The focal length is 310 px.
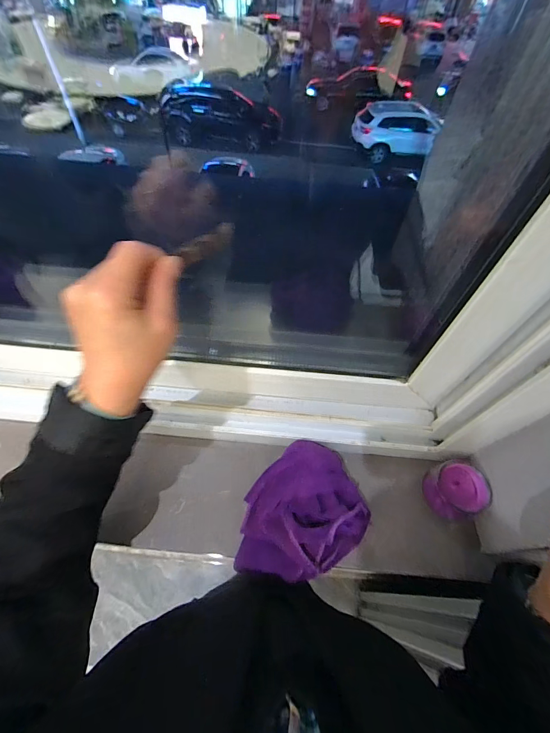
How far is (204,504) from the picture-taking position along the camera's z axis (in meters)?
0.376

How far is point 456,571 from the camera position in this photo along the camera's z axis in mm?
345

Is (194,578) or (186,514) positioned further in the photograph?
(194,578)

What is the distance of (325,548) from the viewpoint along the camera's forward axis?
333 millimetres

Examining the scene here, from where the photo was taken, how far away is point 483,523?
1.165 ft

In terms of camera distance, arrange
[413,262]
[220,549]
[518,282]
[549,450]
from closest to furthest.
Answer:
[518,282] → [549,450] → [220,549] → [413,262]

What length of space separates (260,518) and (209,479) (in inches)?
3.44

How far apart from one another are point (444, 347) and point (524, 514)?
0.582 feet

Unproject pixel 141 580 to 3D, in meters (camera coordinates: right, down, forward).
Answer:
(-0.486, 0.777, 1.143)

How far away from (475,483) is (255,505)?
0.245 meters

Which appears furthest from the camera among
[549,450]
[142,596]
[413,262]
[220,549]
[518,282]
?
[142,596]

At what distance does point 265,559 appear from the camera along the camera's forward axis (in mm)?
329

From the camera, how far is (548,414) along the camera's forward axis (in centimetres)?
28.7

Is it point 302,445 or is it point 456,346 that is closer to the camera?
point 456,346

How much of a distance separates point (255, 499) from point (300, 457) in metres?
0.069

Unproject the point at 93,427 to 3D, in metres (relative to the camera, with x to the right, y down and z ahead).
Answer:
(-0.130, 0.044, 0.226)

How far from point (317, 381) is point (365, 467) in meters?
0.128

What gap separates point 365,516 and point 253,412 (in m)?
0.177

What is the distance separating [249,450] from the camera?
404 millimetres

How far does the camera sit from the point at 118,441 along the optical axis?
0.856 feet

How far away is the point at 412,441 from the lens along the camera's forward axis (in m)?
0.422

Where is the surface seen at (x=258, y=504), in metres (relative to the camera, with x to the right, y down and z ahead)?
(-0.018, 0.152, 0.345)

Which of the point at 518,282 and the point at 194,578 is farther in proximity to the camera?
the point at 194,578
